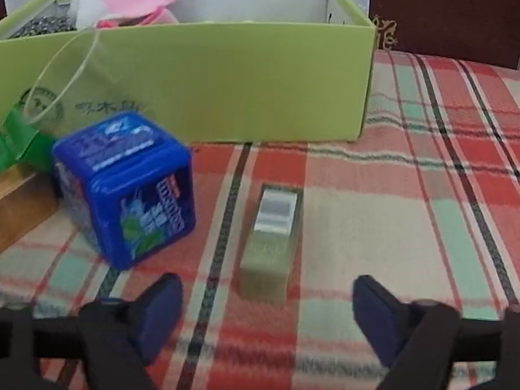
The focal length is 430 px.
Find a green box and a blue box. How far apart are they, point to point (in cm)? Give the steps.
Green box: at (240, 74), depth: about 26.7 cm
Blue box: at (125, 174), depth: about 18.1 cm
Difference in the image plane: about 7.8 cm
Depth difference = 26.7 - 18.1 = 8.6 cm
Distance = sqrt(difference in the image plane^2 + depth difference^2) = sqrt(7.8^2 + 8.6^2) = 11.6 cm
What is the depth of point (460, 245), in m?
0.223
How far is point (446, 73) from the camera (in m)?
0.407
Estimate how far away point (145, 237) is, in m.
0.200
